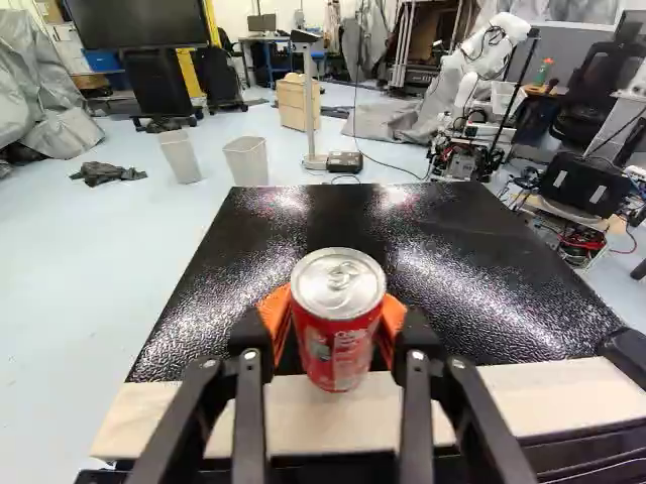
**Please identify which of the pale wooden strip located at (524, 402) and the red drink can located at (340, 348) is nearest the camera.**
The nearer one is the red drink can.

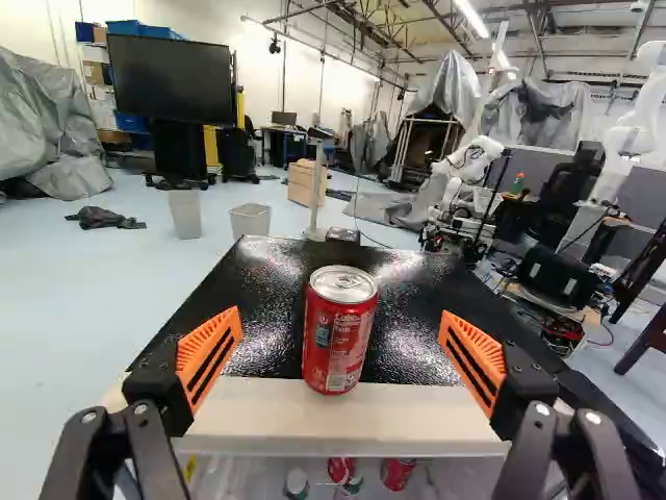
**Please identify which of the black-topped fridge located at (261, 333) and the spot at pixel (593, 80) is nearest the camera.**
The nearer one is the black-topped fridge located at (261, 333).

